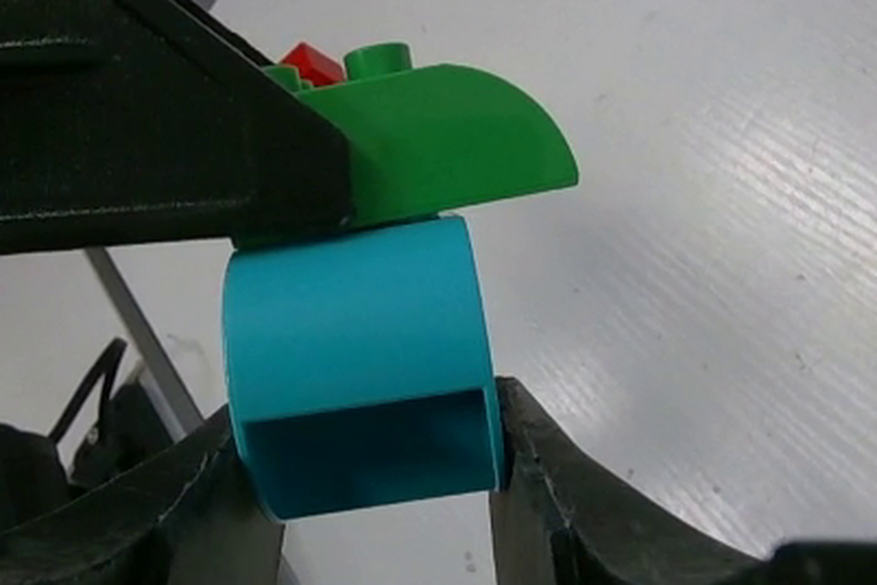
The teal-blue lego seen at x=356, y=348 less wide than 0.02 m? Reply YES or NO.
NO.
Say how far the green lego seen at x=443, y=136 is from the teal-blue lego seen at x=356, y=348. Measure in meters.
0.030 m.
